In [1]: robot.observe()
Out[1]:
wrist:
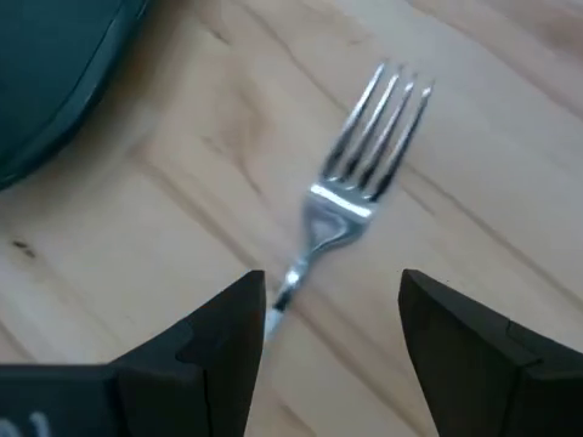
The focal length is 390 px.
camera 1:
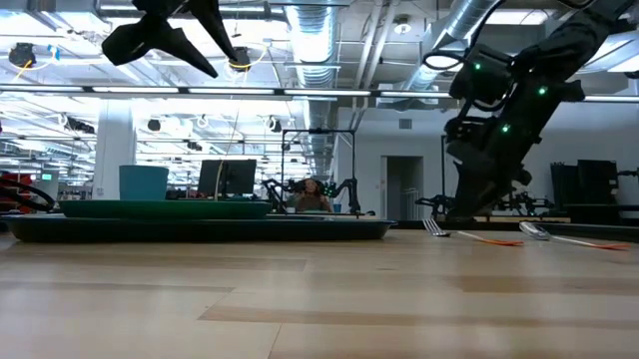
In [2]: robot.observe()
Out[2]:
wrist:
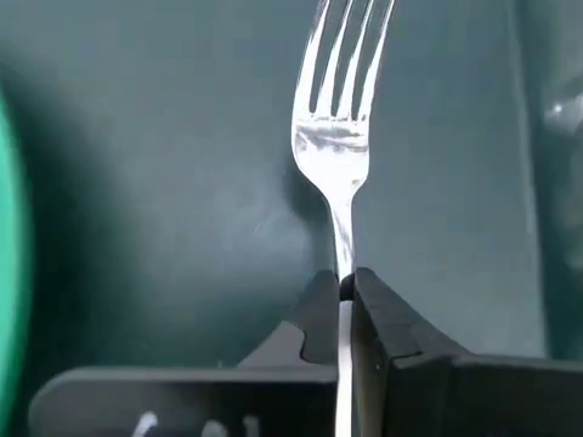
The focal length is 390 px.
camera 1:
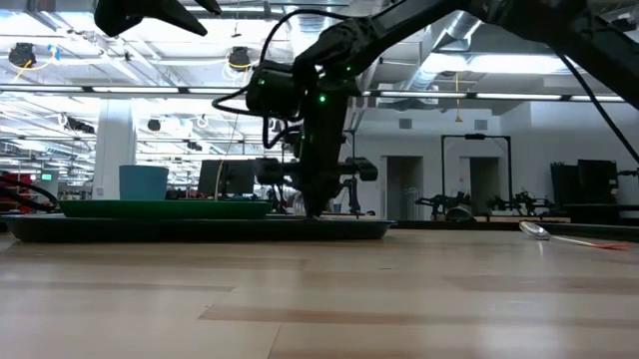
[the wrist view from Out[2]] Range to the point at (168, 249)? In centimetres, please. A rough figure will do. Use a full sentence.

The picture puts the point at (168, 249) at a depth of 14 cm.

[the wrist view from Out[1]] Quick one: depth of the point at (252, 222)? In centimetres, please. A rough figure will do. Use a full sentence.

The distance between the lens and the point at (252, 222) is 16 cm.

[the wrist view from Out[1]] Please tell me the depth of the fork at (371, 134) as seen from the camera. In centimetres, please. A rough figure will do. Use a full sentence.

The camera's distance to the fork at (371, 134) comes out to 17 cm.

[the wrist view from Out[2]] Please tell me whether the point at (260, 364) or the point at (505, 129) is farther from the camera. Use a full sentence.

Of the point at (260, 364) and the point at (505, 129), the more remote from the camera is the point at (505, 129).

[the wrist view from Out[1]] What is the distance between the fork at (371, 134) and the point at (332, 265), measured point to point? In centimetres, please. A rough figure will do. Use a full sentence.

A straight line from the fork at (371, 134) to the point at (332, 265) would be 6 cm long.

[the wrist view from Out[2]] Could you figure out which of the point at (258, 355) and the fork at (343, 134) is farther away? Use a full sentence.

In terms of distance to the camera, between the point at (258, 355) and the fork at (343, 134) the larger belongs to the fork at (343, 134).

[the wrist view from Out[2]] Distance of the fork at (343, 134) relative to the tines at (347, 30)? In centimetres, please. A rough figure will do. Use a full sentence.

The tines at (347, 30) and the fork at (343, 134) are 5 cm apart.

